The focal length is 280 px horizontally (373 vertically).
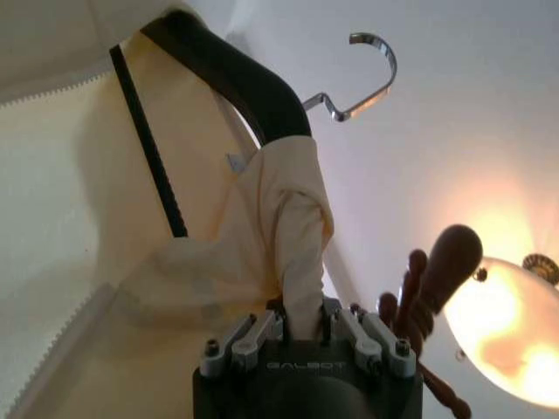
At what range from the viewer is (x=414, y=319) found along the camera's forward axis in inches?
19.35

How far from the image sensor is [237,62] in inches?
9.45

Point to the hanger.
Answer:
(236, 73)

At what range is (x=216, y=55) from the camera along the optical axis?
24.4 centimetres
